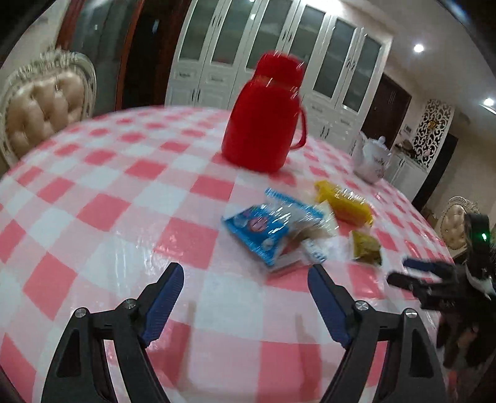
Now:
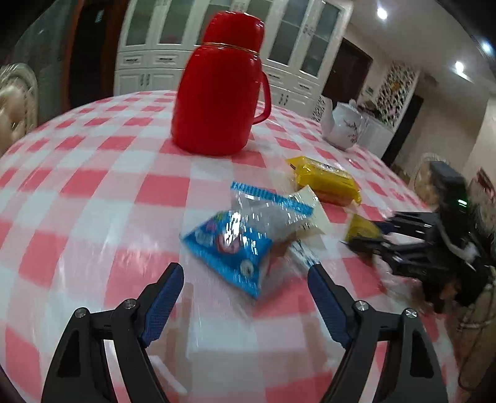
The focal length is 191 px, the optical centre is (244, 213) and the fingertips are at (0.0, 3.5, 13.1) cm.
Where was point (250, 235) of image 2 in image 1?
[273, 222]
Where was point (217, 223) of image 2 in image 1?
[251, 212]
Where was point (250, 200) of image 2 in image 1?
[278, 201]
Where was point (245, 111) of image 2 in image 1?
[284, 138]
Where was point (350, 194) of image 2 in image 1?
[363, 216]
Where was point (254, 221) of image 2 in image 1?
[278, 214]
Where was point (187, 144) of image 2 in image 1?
[234, 159]
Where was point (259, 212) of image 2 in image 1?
[283, 209]
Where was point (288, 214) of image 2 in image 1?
[304, 214]
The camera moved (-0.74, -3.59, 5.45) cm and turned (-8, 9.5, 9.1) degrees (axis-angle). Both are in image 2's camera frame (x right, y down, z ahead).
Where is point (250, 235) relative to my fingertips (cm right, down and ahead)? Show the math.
In image 1: (273, 222)
Lens distortion: small
Without the rotation = (273, 222) rotated by (8, -9.5, -9.1) degrees = (240, 193)
Shift in y = 193 - 235 = -42 px
Pixels from centre = 193 - 213 = -20 px
Depth = (focal length * move down - pixels from centre * move ahead) / shift = (191 * (-3.59) - (-20) * 5.45) / (-42) = (-685.69 - (-109)) / (-42) = -576.69 / (-42) = 13.7 cm
Right of the camera = (x - centre x) * depth / focal length = (250 - 244) * 13.7 / 191 = 0.4 cm
Down from the camera = (y - centre y) * depth / focal length = (235 - 213) * 13.7 / 191 = 1.6 cm
Offset = (right, down, depth) - fingertips = (0.4, 1.6, 13.7) - (0.0, 3.5, 13.1) = (0.4, -1.9, 0.6) cm
Between the fingers? maybe
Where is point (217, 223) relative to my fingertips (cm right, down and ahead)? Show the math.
In image 1: (251, 212)
Lens distortion: small
Without the rotation = (251, 212) rotated by (8, -9.5, -9.1) degrees = (217, 187)
Shift in y = 187 - 223 = -36 px
Pixels from centre = 187 - 213 = -26 px
Depth = (focal length * move down - pixels from centre * move ahead) / shift = (191 * (-3.59) - (-26) * 5.45) / (-36) = (-685.69 - (-141.7)) / (-36) = -543.99 / (-36) = 15.1 cm
Right of the camera = (x - centre x) * depth / focal length = (217 - 244) * 15.1 / 191 = -2.1 cm
Down from the camera = (y - centre y) * depth / focal length = (223 - 213) * 15.1 / 191 = 0.8 cm
Offset = (right, down, depth) - fingertips = (-2.1, 0.8, 15.1) - (0.0, 3.5, 13.1) = (-2.1, -2.7, 2.0) cm
Between the fingers? no
